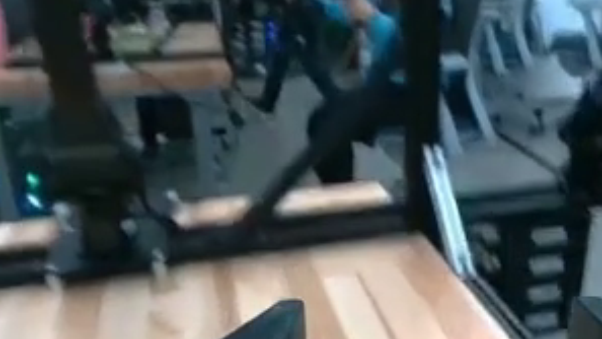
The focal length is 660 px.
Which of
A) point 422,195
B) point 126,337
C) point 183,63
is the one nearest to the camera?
point 126,337

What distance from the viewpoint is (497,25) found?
13.112 feet

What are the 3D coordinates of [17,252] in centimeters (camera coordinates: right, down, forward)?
(-31.4, 9.5, 77.3)

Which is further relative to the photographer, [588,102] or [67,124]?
[588,102]

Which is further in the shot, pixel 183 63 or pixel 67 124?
pixel 183 63

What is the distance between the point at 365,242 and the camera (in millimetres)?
779

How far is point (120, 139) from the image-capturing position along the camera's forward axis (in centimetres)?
68.4

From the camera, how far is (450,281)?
0.677 meters

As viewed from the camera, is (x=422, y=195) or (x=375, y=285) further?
(x=422, y=195)

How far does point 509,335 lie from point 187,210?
463 millimetres

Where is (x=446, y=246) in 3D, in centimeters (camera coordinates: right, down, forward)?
(16.4, 8.6, 71.9)

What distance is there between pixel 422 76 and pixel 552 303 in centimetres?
36.5

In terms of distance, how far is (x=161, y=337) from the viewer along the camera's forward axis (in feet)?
2.021

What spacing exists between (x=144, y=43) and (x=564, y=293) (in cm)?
161.3

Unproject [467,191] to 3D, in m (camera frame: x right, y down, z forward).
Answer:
(0.224, 0.030, 0.864)

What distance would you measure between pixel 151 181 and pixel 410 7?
337 mm

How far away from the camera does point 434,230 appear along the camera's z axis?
0.769 m

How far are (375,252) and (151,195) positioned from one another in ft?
0.856

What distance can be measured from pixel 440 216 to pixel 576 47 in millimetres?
3696

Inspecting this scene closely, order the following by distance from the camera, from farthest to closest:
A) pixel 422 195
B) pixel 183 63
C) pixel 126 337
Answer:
pixel 183 63, pixel 422 195, pixel 126 337

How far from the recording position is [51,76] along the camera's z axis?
624mm

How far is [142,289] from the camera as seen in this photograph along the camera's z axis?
27.73 inches

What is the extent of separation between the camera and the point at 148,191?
0.741 m
